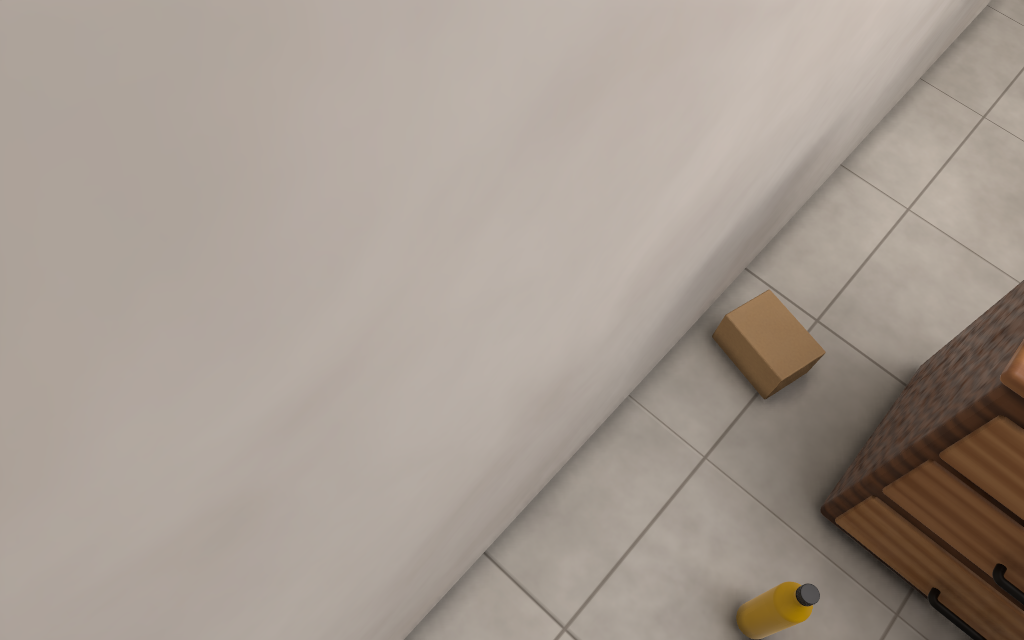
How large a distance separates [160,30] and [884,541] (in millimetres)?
1570

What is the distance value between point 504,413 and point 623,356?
45.3 cm

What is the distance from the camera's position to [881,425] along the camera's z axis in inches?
65.47

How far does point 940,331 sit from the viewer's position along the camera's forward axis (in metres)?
1.845

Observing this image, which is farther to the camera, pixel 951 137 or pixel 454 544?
pixel 951 137

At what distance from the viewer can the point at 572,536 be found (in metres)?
1.539

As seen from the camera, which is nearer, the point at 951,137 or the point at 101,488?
the point at 101,488

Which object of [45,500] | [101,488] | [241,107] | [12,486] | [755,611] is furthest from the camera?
[755,611]

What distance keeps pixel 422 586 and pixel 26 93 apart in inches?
43.27

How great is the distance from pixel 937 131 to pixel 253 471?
2.217 m

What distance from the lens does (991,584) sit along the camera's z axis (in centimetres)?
136.6

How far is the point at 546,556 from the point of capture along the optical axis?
1516 millimetres

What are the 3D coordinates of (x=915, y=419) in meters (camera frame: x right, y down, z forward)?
(0.708, 0.175, 1.411)

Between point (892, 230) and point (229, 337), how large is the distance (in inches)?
77.06

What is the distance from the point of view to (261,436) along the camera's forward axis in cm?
43.7

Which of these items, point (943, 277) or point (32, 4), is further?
point (943, 277)

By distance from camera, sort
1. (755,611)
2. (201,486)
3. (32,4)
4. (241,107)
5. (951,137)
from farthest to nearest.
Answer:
(951,137) → (755,611) → (201,486) → (241,107) → (32,4)

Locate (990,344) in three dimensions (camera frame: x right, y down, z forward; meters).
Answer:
(0.787, 0.040, 1.322)

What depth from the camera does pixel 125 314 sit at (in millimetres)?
286

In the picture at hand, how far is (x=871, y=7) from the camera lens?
3.321ft

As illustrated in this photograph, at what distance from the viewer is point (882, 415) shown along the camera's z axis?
1.725 m

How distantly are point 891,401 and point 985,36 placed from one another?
1323mm

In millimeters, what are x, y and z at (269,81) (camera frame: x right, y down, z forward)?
(-81, -79, 267)
